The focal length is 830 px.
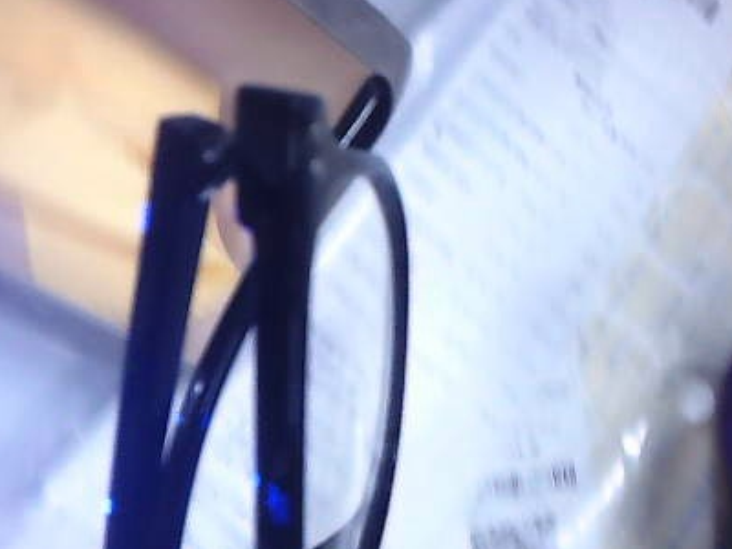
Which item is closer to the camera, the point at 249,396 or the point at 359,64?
the point at 249,396

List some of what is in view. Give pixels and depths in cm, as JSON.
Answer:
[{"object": "case", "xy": [66, 110], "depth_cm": 22.5}]

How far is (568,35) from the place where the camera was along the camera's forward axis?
0.275 meters

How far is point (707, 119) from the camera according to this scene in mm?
287

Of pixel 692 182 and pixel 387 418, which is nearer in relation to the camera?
pixel 387 418

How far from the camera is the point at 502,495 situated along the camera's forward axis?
24.4cm

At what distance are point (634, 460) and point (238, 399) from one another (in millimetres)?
126

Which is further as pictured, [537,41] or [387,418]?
[537,41]

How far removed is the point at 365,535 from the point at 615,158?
0.144 m

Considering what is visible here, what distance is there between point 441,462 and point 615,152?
4.60 inches

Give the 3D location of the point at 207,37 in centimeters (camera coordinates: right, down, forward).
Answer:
(-4.5, -6.7, 24.2)

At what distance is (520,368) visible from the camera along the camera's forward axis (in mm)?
251

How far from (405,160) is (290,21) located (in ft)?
0.174

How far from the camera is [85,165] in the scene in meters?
0.225

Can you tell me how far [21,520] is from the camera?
0.692 ft

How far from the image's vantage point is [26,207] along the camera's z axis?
22.0 centimetres

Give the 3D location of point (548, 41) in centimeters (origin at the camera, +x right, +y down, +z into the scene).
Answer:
(5.9, -7.5, 27.2)

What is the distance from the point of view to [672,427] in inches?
10.40
